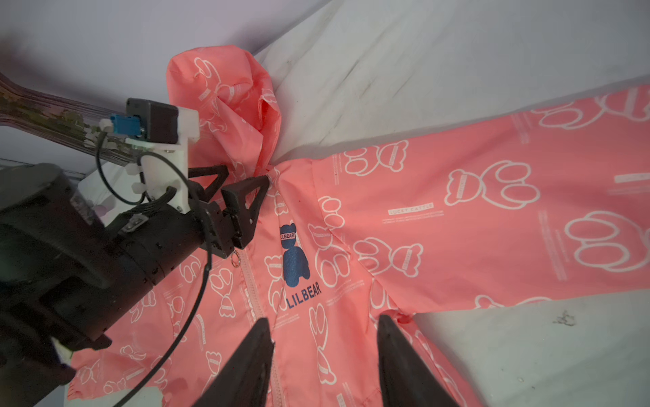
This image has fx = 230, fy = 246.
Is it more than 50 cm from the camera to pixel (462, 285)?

No

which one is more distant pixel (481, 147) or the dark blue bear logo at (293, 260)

The dark blue bear logo at (293, 260) lies farther out.

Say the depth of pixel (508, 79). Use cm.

22.0 cm from the camera.

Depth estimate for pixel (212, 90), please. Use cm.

Pixel (212, 90) sits about 30.0 cm away.

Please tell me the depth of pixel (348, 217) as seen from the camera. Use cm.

Approximately 25.6 cm.

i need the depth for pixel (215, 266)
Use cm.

34.2 cm, roughly.

